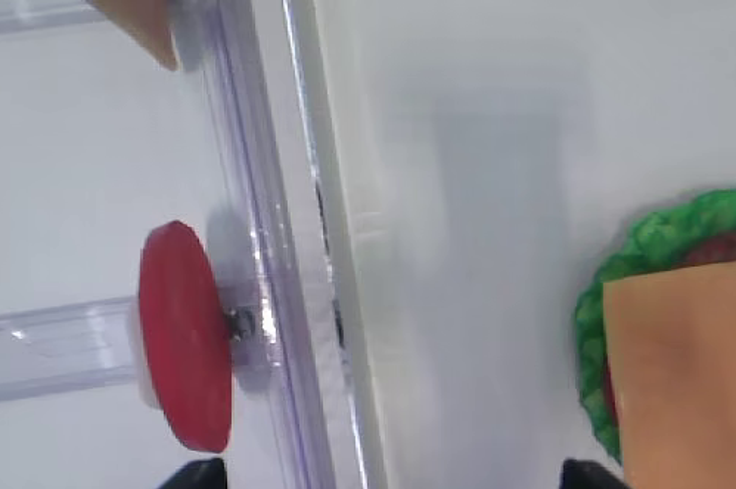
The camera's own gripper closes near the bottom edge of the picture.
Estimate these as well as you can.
Q: whats the distance gripper tips -> the meat patty located at (730, 246)
A: about 0.192m
